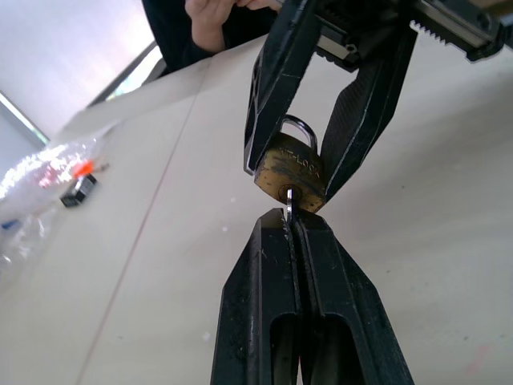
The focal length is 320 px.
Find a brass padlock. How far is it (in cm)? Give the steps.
Location: (291, 164)
Endpoints: (269, 149), (323, 178)
Size in pixels = sqrt((323 - 269)^2 + (178 - 149)^2) = 61 px
Real size: about 2.1 cm
Distance = focal length * real size / size in pixels = 320 * 2.1 / 61 = 11.0 cm
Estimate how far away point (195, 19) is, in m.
0.54
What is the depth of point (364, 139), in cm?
10.7
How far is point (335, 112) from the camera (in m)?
0.13
